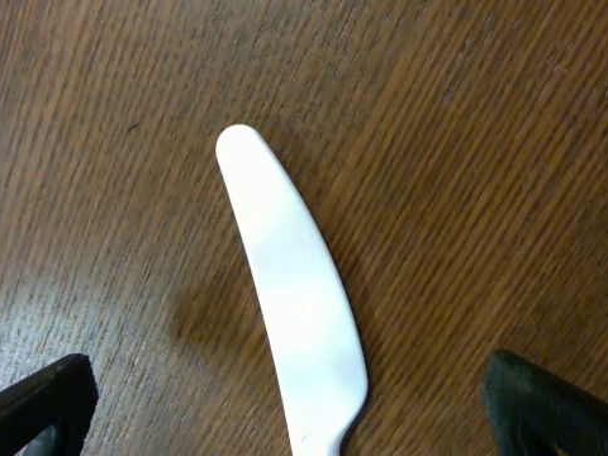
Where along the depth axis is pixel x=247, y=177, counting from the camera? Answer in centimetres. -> 9.9
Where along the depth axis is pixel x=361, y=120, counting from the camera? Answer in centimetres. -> 9.5
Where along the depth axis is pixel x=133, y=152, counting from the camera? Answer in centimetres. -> 10.3
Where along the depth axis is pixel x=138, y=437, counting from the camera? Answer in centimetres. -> 11.6
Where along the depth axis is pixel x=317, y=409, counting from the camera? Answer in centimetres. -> 10.5
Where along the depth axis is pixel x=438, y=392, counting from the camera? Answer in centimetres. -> 10.1
